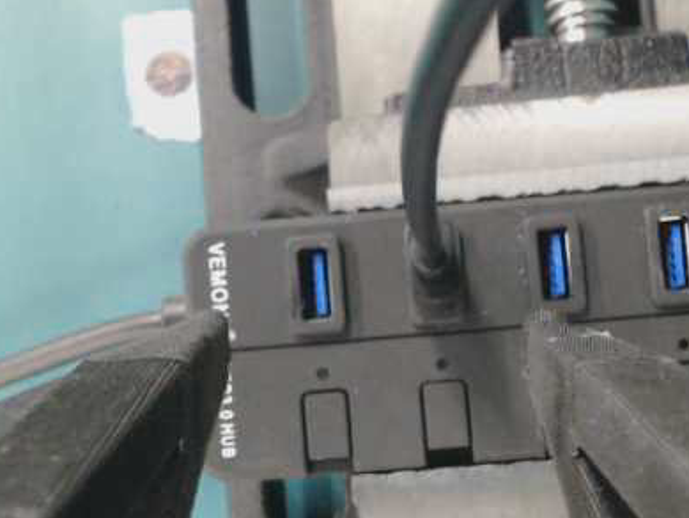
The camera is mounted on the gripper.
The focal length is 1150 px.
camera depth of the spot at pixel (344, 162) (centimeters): 20.3
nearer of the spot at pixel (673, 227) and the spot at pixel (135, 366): spot at pixel (135, 366)
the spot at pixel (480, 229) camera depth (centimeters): 19.9
